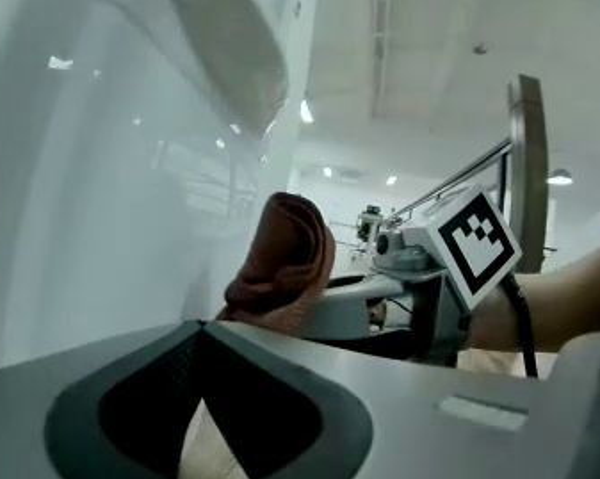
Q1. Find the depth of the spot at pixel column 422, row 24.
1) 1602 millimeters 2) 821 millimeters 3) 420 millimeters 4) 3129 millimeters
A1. 4

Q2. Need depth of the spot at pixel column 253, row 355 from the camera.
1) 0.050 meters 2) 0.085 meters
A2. 2

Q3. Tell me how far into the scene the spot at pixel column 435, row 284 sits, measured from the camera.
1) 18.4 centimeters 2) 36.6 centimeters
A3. 1

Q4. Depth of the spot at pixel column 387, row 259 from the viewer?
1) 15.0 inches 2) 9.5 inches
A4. 2

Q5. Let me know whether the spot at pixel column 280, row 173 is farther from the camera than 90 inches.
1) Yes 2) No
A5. 2

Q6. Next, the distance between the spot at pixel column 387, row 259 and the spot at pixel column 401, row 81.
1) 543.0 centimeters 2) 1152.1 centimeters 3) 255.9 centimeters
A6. 1

